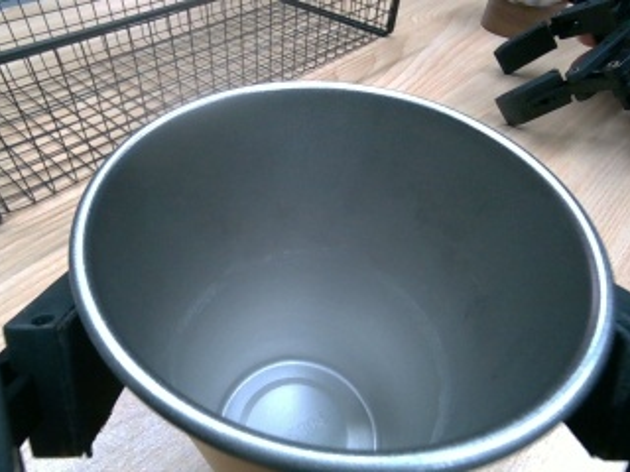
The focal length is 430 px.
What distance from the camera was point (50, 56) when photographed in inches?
13.74

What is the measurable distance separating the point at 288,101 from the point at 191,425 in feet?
0.22

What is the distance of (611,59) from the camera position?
0.869 feet

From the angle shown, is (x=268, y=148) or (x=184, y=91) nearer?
(x=268, y=148)

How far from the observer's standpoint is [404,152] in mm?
94

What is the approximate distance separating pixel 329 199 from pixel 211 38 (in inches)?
13.58

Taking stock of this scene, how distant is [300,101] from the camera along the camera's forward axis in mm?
90

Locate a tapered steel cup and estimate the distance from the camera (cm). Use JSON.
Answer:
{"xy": [341, 286], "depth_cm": 12.3}

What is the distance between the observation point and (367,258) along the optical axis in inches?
4.47

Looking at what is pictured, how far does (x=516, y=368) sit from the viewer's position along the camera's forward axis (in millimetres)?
73

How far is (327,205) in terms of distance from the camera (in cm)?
10.6

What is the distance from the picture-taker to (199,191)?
0.09 meters

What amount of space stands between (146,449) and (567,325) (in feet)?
0.46

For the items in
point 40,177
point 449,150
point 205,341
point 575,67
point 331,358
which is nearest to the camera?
point 449,150

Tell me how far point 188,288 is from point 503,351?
6.6 centimetres

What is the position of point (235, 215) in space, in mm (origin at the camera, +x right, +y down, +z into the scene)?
(-19, -5, 100)

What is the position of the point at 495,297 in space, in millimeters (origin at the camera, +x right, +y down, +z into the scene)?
(34, 12, 86)

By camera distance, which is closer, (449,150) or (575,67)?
(449,150)
